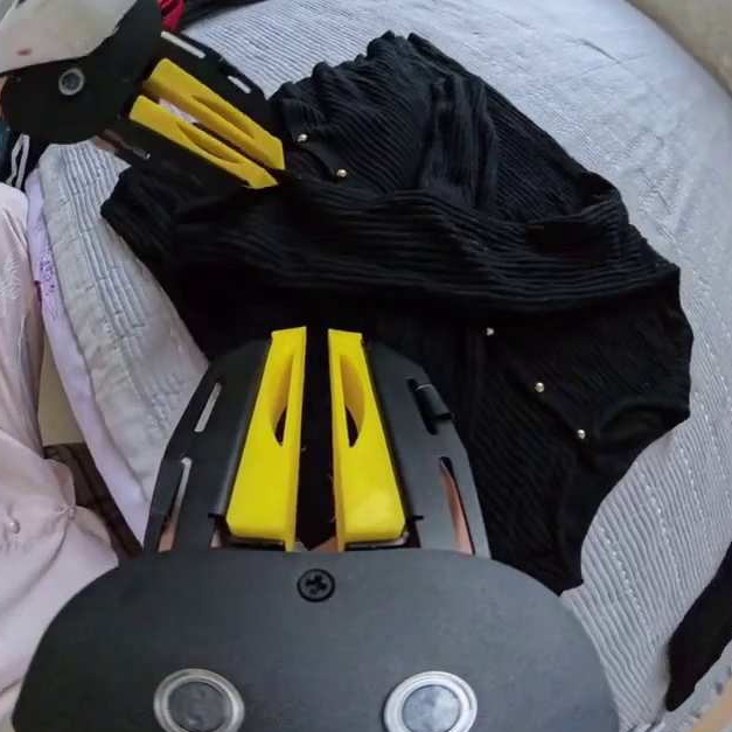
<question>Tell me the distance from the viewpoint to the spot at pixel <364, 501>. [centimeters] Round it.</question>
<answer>7 cm</answer>
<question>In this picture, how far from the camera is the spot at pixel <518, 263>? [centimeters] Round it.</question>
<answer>21 cm</answer>
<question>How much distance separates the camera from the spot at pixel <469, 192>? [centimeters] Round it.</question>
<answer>22 cm</answer>
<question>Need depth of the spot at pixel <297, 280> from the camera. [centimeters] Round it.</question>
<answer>19 cm</answer>
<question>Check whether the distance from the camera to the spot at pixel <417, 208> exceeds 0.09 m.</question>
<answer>yes</answer>
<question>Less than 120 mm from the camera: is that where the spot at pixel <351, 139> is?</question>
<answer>no</answer>
